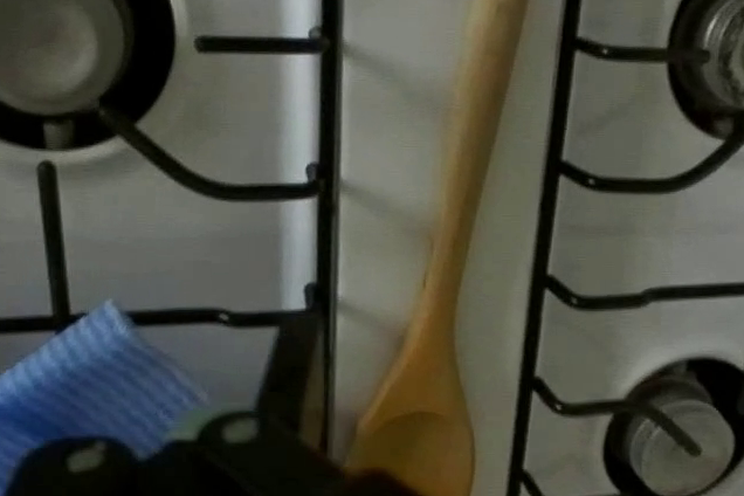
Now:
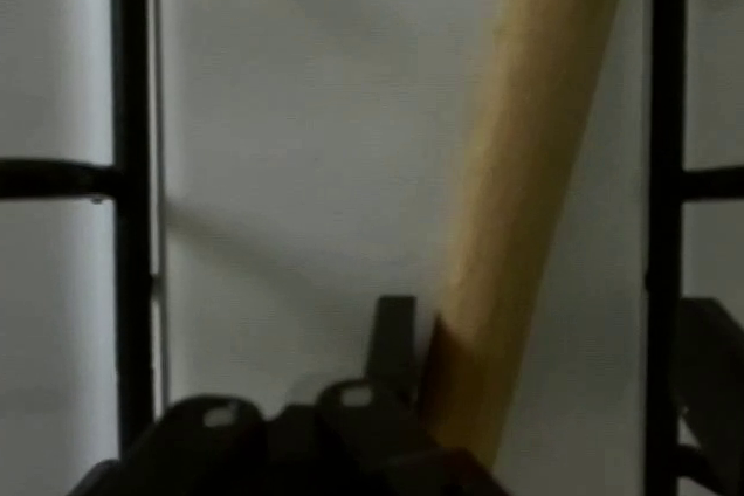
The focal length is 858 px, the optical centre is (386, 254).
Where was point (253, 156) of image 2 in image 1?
[378, 158]
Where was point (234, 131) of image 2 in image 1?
[370, 148]
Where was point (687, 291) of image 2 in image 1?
[559, 204]
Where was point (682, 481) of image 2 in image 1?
[547, 287]
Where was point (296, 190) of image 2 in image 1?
[395, 172]
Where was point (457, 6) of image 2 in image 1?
[470, 92]
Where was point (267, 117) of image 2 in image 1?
[385, 142]
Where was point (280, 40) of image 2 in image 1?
[392, 108]
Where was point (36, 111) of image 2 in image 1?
[269, 124]
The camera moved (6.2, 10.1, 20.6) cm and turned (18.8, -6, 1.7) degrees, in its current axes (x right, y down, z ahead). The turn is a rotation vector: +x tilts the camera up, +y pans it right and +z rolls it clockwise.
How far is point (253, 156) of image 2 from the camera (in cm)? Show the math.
Same point in image 1: (378, 158)
Lens distortion: small
Corrected for the turn = (378, 158) rotated by (-18.8, 6, -1.7) degrees = (471, 442)
Disparity in y = 442 - 156 = 286 px
Pixels from centre = 442 - 254 = 188 px
Depth = (focal length × move down - pixels from centre × move ahead) / disparity = (858 × 10.1 - 188 × 20.6) / 286 = (8665.8 - 3872.8) / 286 = 4793 / 286 = 16.8 cm
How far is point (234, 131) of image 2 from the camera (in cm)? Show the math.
Same point in image 1: (370, 148)
Lens distortion: small
Corrected for the turn = (370, 148) rotated by (-18.8, 6, -1.7) degrees = (462, 432)
Disparity in y = 432 - 131 = 301 px
Pixels from centre = 432 - 254 = 178 px
Depth = (focal length × move down - pixels from centre × move ahead) / disparity = (858 × 10.1 - 178 × 20.6) / 301 = (8665.8 - 3666.8) / 301 = 4999 / 301 = 16.6 cm
